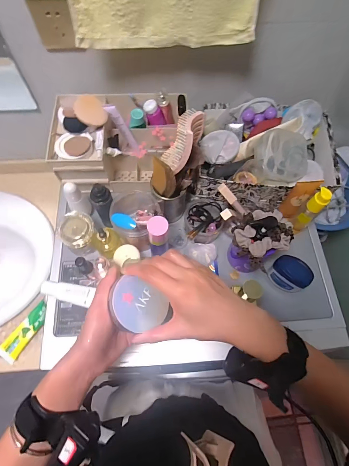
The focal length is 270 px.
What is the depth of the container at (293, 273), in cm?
53.1
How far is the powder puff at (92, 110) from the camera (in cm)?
53.5
